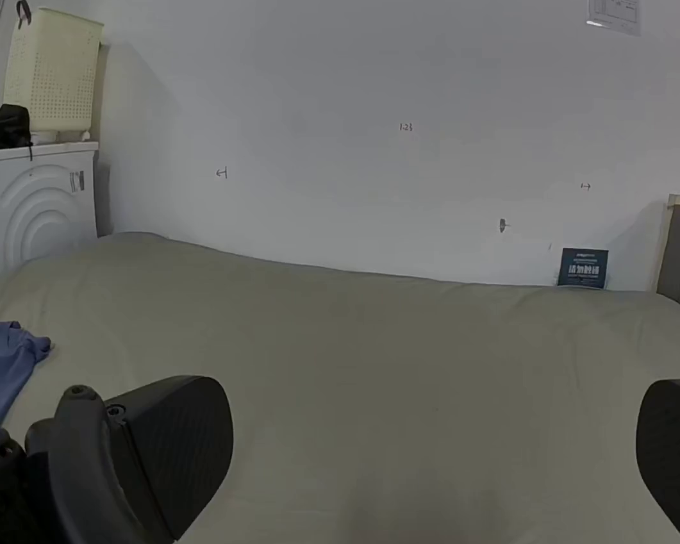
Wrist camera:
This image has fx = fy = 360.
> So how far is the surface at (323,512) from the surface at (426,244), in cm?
About 90.0 cm, straight-line.
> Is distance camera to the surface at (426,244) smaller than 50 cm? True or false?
false
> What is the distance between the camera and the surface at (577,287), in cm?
100.5 cm or so.
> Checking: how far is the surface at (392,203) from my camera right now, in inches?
The camera is 44.1 in from the surface at (392,203).
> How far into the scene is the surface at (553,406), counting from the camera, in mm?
It's about 502 mm away.
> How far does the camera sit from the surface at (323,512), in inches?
It's about 14.7 in away.
